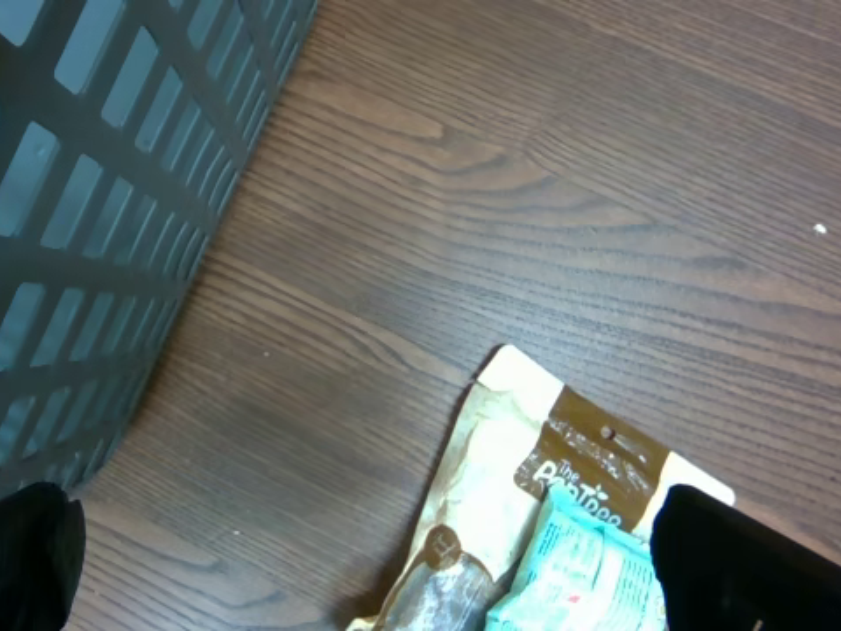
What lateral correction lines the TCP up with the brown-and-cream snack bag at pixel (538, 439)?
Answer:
The TCP must translate sideways to align with the brown-and-cream snack bag at pixel (538, 439), by 10.4 cm to the right.
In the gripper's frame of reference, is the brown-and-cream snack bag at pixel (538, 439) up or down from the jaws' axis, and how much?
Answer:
The TCP, moving up or down in the tool frame to center on the brown-and-cream snack bag at pixel (538, 439), needs to go 12.3 cm down.
